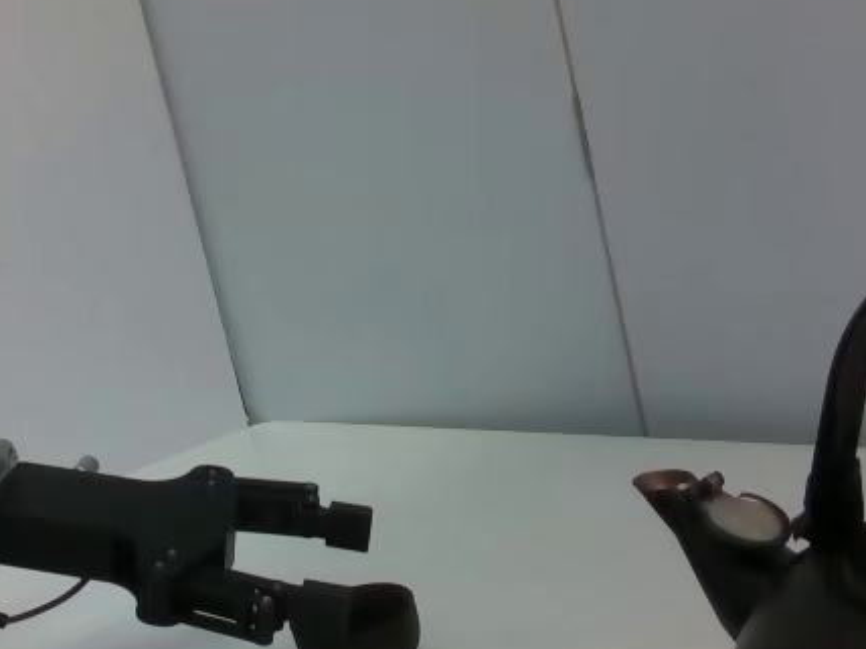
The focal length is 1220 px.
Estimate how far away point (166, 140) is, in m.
0.979
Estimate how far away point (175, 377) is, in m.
0.999
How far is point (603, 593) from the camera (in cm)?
51.6
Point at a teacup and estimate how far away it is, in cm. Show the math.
Position in the image: (353, 629)
Endpoints: (295, 635), (420, 639)
Apparent span = √((420 - 295)² + (639 - 635)²) = 125 px
True span ≈ 5.0 cm
Distance from the camera = focal length · true span / apparent span = 1220 · 5.0 / 125 = 48.8 cm
